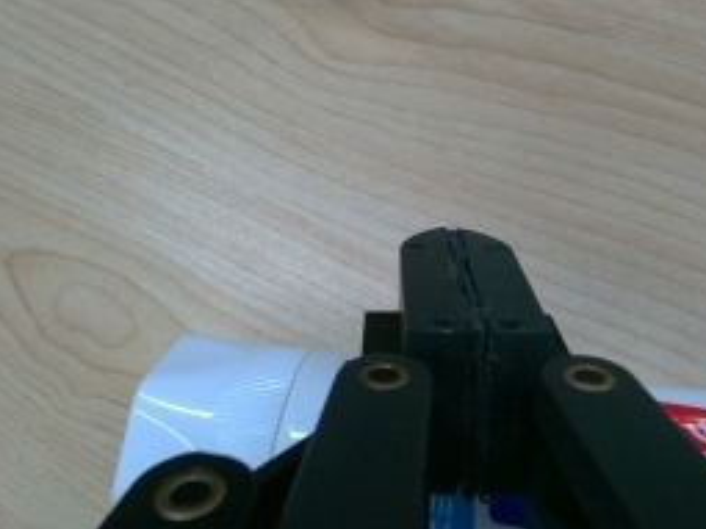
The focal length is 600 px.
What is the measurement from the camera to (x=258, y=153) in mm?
166

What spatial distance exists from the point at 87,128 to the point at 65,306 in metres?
0.055

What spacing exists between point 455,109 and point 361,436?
118mm

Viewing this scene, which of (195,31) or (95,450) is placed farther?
(195,31)

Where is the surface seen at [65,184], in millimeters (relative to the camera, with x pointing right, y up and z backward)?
(-80, 23, -173)

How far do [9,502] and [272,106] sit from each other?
4.53 inches

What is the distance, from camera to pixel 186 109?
0.177 metres

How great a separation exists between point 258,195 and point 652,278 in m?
0.099

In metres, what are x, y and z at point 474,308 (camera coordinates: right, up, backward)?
(0.017, -0.006, -0.083)

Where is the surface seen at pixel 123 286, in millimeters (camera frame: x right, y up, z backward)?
(-57, -5, -157)

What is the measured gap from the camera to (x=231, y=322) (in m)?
0.147

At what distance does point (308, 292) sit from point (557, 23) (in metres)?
0.104

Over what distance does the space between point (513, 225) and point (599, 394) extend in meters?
0.083

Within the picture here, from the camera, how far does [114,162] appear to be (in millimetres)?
174

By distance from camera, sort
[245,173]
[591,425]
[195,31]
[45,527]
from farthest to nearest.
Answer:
[195,31], [245,173], [45,527], [591,425]

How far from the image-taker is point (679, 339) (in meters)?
0.126

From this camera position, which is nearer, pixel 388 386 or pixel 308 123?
pixel 388 386

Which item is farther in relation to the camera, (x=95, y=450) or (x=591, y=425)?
(x=95, y=450)

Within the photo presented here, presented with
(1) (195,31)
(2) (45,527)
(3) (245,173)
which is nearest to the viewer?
(2) (45,527)

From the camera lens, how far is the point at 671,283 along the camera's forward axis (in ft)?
0.431

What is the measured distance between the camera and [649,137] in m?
0.147

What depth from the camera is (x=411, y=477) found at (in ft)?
0.182

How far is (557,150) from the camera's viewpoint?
15.0 centimetres
